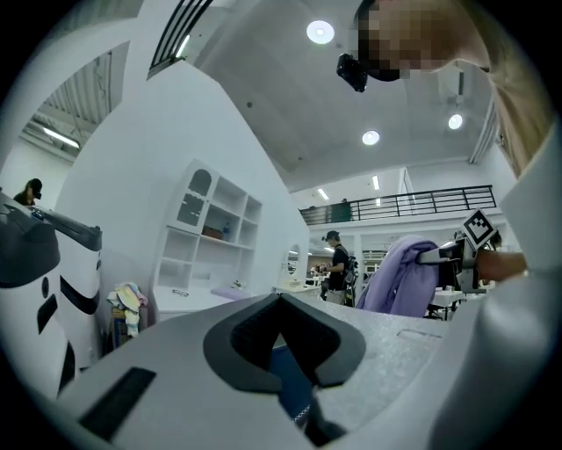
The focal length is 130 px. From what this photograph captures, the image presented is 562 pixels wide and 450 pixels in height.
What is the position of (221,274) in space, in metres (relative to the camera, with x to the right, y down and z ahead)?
(-0.724, 0.595, 1.497)

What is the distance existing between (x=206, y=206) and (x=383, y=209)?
5605 mm

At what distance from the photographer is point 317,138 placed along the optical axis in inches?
193.89

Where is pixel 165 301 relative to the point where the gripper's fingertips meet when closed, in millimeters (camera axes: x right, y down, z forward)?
(-760, 436, 525)

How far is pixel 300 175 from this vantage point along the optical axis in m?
6.614

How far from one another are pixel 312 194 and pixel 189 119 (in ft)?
24.252

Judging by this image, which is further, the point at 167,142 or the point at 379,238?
the point at 379,238

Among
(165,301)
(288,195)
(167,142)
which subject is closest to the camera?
(165,301)

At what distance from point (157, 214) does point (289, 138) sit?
5.672 meters

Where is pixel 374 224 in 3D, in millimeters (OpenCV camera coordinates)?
(3100, -55, 3864)

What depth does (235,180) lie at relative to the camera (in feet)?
5.943

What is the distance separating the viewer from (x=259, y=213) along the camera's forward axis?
1.770m

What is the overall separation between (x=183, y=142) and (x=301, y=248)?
2895mm

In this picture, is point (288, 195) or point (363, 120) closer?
point (288, 195)

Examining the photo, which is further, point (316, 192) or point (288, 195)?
point (316, 192)

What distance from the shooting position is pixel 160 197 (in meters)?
1.056

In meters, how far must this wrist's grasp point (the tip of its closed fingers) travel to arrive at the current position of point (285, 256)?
2.491

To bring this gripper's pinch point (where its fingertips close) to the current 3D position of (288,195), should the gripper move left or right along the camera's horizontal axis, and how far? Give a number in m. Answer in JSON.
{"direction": "right", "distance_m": 0.158}

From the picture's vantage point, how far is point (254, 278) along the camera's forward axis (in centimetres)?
191.0

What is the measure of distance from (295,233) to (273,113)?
14.885ft

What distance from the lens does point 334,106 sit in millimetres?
3533

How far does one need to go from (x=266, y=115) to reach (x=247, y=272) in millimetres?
5389

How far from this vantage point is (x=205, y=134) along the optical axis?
1.432 meters

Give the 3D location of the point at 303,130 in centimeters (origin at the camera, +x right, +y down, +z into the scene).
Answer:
(91.5, -388.5, 466.2)

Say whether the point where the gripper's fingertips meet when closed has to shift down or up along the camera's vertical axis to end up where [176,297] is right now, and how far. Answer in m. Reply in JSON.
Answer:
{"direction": "down", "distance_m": 0.468}

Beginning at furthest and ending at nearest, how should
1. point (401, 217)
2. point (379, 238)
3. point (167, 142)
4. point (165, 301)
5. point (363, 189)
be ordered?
point (363, 189) > point (379, 238) > point (401, 217) > point (167, 142) > point (165, 301)

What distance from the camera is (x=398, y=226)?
139.97 inches
